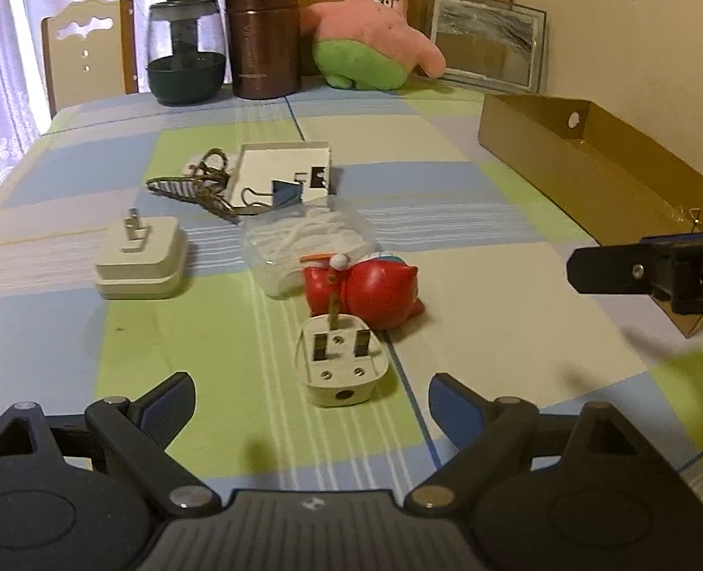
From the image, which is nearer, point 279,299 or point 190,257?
point 279,299

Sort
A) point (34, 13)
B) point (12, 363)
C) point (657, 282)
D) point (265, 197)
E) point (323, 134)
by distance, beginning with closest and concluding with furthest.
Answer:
1. point (657, 282)
2. point (12, 363)
3. point (265, 197)
4. point (323, 134)
5. point (34, 13)

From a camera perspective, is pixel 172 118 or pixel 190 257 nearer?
pixel 190 257

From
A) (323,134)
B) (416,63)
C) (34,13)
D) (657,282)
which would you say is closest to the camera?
(657,282)

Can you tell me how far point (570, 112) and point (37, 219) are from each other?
661 millimetres

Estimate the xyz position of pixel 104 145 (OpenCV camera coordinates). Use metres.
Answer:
(-0.305, -0.175, 0.430)

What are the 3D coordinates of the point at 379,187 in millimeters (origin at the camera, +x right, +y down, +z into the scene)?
(27, -90, 375)

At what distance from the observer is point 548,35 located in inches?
22.87

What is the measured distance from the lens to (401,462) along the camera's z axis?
0.187m

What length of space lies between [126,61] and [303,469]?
1235mm

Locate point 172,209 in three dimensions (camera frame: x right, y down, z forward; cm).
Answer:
(-15.4, -6.6, 33.2)

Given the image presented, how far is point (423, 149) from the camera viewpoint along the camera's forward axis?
444mm

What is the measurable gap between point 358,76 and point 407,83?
10.6cm

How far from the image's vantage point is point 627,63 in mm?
442

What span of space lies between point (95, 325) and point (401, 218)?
0.812 ft

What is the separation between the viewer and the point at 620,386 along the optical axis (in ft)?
0.722

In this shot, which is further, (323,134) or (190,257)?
(323,134)

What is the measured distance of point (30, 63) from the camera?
3.256 ft

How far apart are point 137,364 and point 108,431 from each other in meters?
0.158

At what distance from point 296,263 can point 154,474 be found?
8.01 inches

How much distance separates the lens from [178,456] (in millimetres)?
177

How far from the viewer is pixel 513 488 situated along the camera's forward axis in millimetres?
61

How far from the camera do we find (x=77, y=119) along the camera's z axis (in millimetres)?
502
